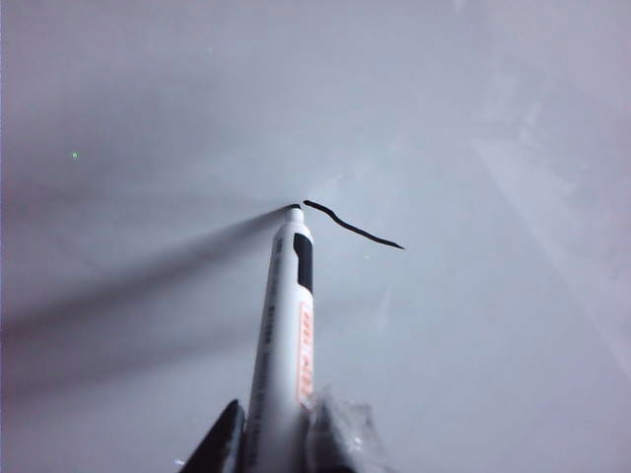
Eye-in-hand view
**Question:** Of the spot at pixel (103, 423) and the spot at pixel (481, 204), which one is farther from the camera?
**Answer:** The farther one is the spot at pixel (103, 423).

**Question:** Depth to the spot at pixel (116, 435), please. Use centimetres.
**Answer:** The spot at pixel (116, 435) sits about 27.8 cm away.

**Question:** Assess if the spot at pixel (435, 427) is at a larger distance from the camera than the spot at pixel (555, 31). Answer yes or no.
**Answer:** yes

